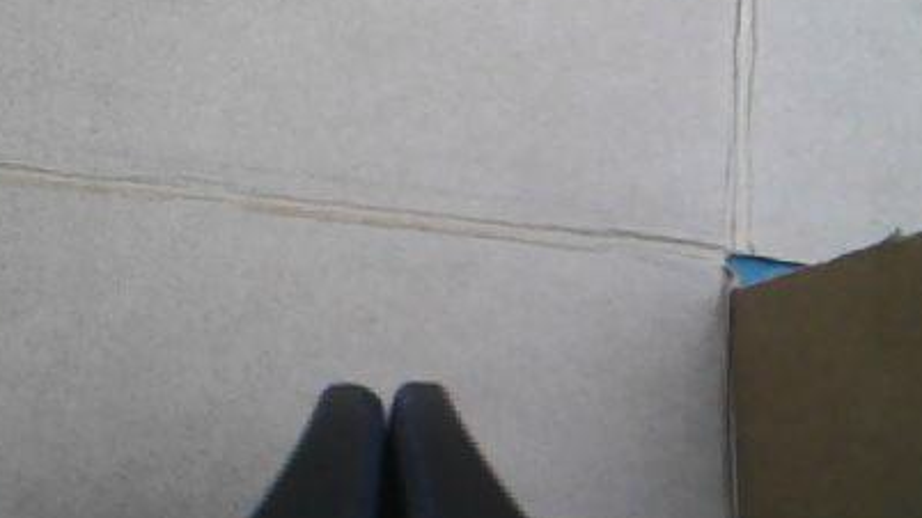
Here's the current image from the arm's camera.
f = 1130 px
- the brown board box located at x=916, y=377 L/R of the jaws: right
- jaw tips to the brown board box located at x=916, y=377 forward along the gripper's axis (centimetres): 2.1
